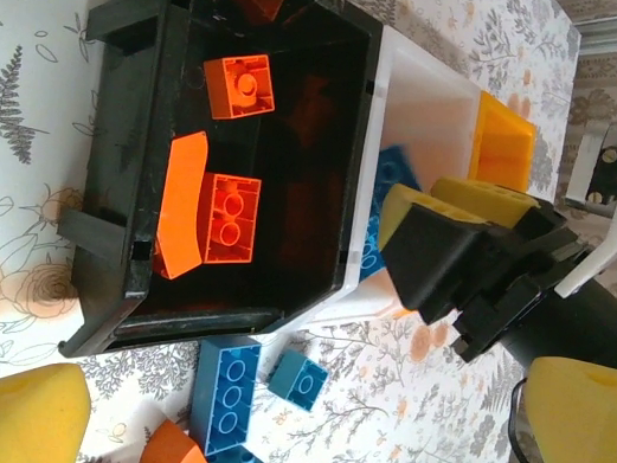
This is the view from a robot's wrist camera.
the surface at [449, 27] range from camera ... 429 millimeters
straight-line distance the black bin near [127, 154] to the surface at [402, 204] ... 138 millimeters
3D distance between the surface at [443, 92] and the surface at [449, 27] ... 156 millimeters
the surface at [443, 92] vs the surface at [72, 433] farther ... the surface at [443, 92]
farther item, the surface at [147, 24] vs the black bin near [127, 154] ... the black bin near [127, 154]
the surface at [116, 432] distance to camera ... 250 millimeters
estimated depth of the surface at [431, 310] ... 242 millimeters
